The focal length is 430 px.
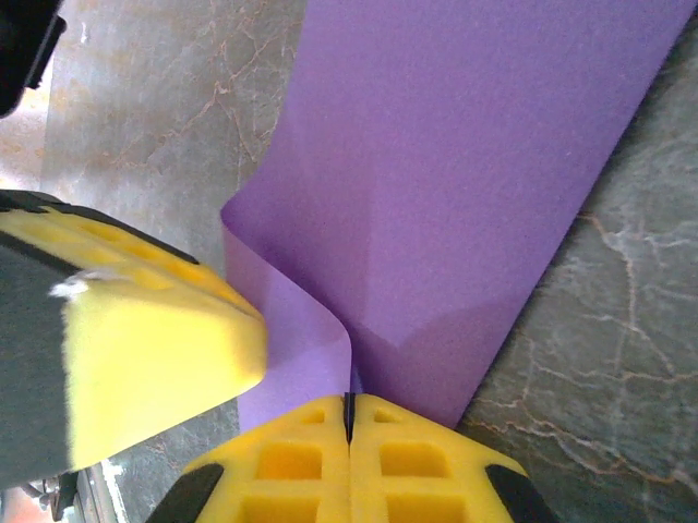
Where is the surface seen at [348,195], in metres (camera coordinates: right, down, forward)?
(-0.001, -0.015, 0.104)

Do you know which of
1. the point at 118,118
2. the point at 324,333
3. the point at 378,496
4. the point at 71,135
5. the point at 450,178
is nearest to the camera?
the point at 378,496

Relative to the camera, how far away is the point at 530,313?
2.86 inches

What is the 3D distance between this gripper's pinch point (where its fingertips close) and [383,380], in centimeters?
1.0

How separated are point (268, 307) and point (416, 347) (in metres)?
0.054

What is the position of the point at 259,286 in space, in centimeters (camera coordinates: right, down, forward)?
(-2.9, 0.9, 13.2)

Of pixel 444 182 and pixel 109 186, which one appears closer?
pixel 444 182

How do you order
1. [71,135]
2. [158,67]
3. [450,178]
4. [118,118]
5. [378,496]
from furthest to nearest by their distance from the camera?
[71,135] > [118,118] > [158,67] > [450,178] > [378,496]

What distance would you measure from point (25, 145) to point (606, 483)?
2.215ft

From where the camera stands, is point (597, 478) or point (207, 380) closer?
point (597, 478)

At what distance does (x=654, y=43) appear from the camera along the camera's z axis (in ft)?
0.196

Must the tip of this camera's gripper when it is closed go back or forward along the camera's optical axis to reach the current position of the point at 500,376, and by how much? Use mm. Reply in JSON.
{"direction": "back", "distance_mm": 17}

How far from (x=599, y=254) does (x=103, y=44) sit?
35.9cm

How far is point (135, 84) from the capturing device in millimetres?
243

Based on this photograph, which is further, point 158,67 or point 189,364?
point 158,67

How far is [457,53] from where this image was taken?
82 mm

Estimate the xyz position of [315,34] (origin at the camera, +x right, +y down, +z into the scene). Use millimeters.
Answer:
(-10, -61, 116)

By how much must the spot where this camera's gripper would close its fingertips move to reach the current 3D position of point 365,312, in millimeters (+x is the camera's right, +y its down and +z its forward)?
(2, -23, 4)

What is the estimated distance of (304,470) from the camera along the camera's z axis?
0.073m

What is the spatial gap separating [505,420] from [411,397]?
2.0 centimetres

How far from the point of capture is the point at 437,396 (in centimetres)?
8.4

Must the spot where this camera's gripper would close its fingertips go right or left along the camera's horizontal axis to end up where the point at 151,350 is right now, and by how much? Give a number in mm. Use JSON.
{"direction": "left", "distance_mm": 39}

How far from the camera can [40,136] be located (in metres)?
0.535

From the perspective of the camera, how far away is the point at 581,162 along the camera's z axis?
6.6cm

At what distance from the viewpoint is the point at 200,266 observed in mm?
119

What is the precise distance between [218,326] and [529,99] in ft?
0.238

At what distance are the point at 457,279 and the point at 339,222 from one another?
0.036 m
